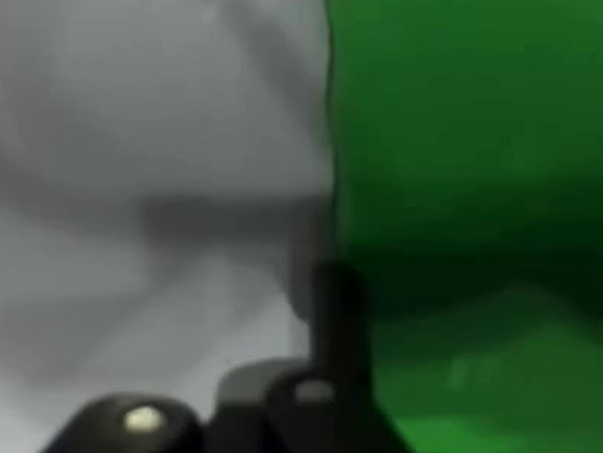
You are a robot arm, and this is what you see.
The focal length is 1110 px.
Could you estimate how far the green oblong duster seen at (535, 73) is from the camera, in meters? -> 0.153 meters
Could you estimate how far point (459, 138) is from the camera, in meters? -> 0.156 meters
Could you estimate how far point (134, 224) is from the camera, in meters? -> 0.177 meters
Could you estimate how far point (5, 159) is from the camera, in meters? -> 0.172 meters
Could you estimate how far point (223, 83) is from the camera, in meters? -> 0.169 meters
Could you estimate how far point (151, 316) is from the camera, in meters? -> 0.183 meters
